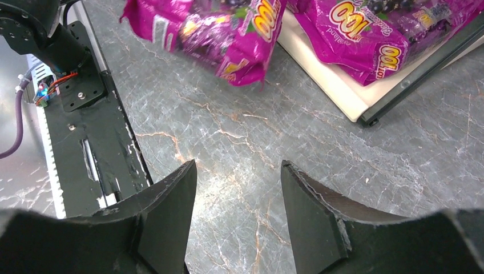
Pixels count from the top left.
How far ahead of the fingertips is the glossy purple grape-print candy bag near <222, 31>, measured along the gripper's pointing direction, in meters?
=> 0.151 meters
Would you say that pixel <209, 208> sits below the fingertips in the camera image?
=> yes
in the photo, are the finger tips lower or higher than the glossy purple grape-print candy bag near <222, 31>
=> lower
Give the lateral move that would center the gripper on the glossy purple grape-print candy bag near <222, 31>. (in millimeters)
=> 16 millimeters to the left
